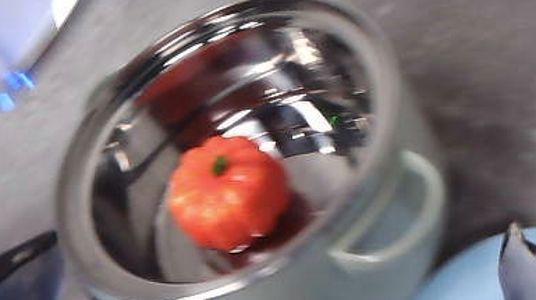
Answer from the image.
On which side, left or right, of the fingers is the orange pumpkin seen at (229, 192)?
Left.
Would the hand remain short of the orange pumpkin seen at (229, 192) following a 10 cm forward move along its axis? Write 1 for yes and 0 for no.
1
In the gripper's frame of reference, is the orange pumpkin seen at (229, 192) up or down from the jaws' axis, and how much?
Down by 10.9 cm.
